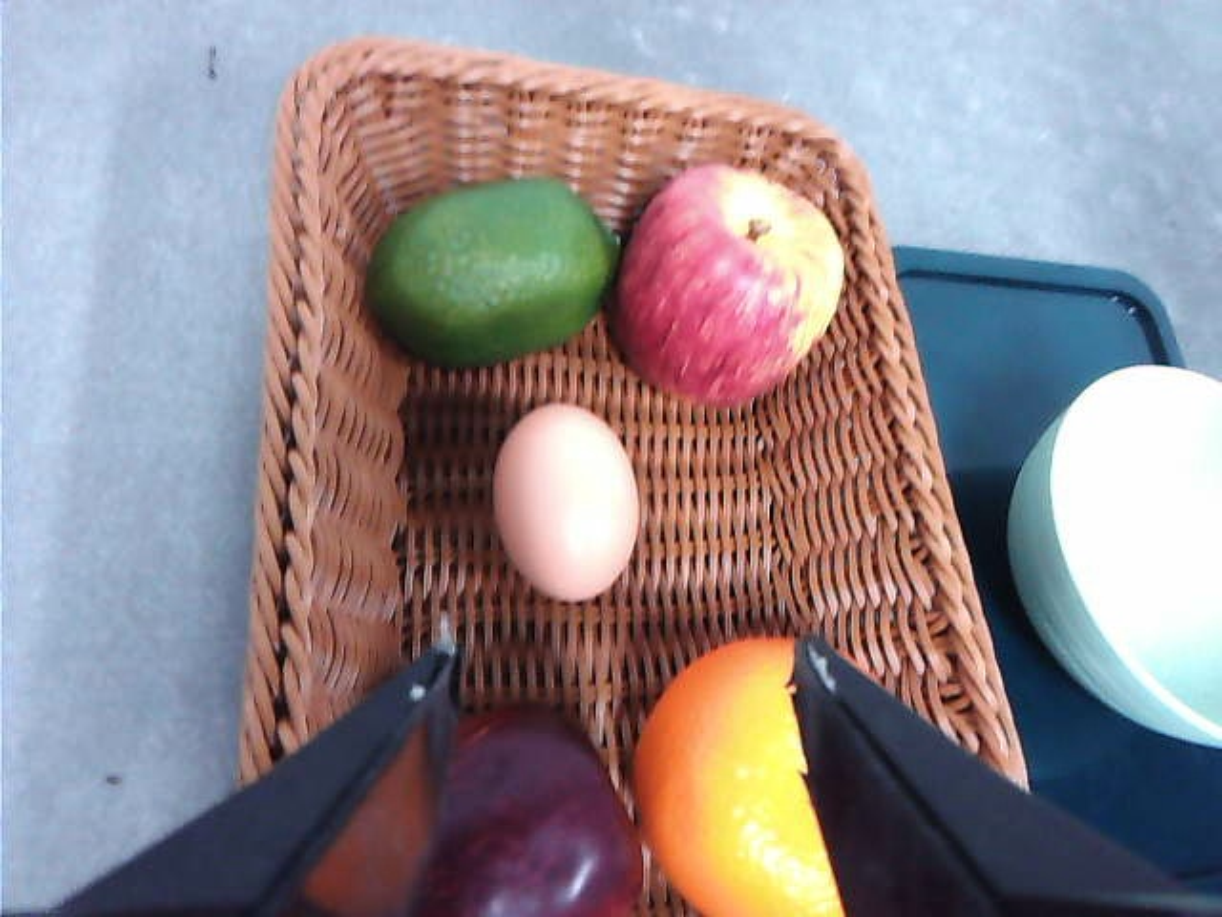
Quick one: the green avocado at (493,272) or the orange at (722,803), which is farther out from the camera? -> green avocado
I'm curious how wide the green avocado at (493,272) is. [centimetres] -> 5.2
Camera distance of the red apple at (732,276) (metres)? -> 0.257
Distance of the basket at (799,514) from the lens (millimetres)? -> 302
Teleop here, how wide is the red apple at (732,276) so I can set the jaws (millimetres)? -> 68
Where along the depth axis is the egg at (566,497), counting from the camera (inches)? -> 9.8
